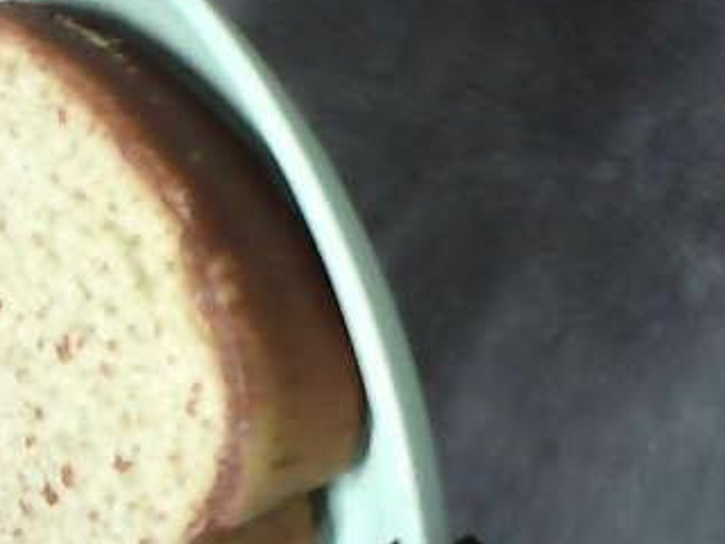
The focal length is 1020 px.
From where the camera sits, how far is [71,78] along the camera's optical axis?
0.463ft

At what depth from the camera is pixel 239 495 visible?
0.421 ft

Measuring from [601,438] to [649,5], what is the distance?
0.083 meters

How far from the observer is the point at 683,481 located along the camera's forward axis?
181mm

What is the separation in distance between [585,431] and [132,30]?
0.107 m

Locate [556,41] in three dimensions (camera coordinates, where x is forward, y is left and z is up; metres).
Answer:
(0.205, -0.039, 0.046)

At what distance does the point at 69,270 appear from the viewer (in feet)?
0.464

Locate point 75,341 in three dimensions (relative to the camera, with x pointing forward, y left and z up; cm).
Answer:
(14.2, 3.9, -1.0)

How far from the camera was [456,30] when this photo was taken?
0.713 feet

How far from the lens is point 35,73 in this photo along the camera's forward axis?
0.144 m

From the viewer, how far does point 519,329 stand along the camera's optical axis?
0.201m

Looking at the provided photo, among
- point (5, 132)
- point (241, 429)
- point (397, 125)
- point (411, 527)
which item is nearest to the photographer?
point (411, 527)

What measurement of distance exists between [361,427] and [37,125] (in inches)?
2.37

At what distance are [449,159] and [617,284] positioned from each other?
0.148 ft

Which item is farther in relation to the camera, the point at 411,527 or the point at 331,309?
the point at 331,309

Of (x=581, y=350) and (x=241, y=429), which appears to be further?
(x=581, y=350)

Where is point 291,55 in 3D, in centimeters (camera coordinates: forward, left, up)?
(23.9, 1.6, 4.9)

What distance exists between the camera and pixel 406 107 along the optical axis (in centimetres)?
22.1

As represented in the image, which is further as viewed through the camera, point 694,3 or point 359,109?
point 359,109

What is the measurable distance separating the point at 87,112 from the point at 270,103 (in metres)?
0.041

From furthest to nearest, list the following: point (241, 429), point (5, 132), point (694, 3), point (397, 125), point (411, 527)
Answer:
1. point (397, 125)
2. point (694, 3)
3. point (5, 132)
4. point (241, 429)
5. point (411, 527)

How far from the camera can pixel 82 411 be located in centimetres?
14.2

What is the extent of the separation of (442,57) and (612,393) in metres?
0.080
